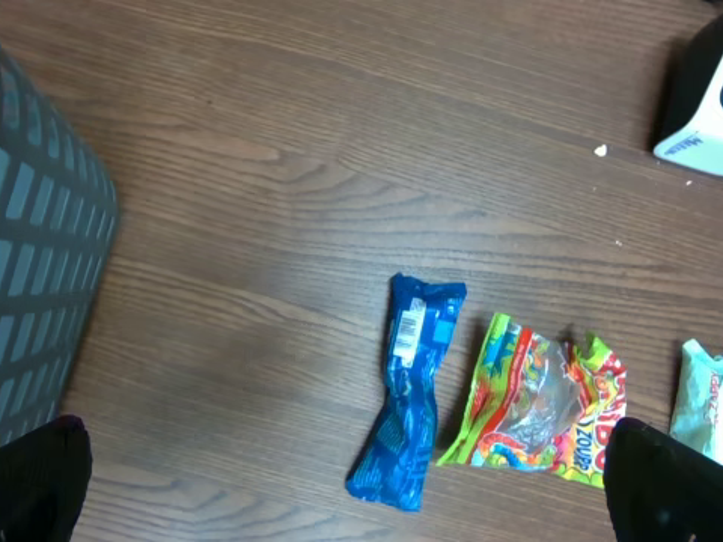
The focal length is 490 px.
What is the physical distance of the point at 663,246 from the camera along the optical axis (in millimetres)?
453

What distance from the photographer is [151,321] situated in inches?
15.45

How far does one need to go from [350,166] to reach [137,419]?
0.897ft

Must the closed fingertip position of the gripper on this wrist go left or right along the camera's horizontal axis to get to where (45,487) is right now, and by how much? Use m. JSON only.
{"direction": "left", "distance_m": 0.049}

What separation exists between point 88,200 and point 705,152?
0.49 metres

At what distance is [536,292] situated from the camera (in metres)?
0.44

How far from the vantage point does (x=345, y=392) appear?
410mm

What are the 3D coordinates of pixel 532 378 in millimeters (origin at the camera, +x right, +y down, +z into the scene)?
(127, 81, 370)

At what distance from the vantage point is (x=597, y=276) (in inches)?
17.47

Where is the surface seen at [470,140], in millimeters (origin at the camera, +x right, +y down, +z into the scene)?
(96, -115, 435)

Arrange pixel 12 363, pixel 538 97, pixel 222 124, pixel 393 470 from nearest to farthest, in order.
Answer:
pixel 12 363
pixel 393 470
pixel 222 124
pixel 538 97

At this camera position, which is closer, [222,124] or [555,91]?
[222,124]

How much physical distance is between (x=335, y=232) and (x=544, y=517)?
305 millimetres

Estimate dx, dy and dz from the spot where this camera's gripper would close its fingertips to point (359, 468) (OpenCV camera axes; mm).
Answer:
(3, 127, 301)

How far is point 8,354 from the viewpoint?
0.26 metres

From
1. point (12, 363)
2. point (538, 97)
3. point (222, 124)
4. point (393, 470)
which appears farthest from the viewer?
point (538, 97)

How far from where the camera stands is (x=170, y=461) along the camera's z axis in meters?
0.39

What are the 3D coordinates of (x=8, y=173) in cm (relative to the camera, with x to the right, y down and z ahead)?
(-15.5, -4.3, 20.6)

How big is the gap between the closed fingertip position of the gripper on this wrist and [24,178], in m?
0.21

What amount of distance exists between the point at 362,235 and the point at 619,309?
240 millimetres

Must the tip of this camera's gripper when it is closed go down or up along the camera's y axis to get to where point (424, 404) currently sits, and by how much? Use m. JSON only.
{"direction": "down", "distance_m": 0.070}

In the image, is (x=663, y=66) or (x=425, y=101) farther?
(x=663, y=66)

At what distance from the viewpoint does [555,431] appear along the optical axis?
1.228ft

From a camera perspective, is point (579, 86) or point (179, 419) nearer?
point (179, 419)

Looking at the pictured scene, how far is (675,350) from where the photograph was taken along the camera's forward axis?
450mm

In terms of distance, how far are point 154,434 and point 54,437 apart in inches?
13.48

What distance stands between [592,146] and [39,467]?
47.7 cm
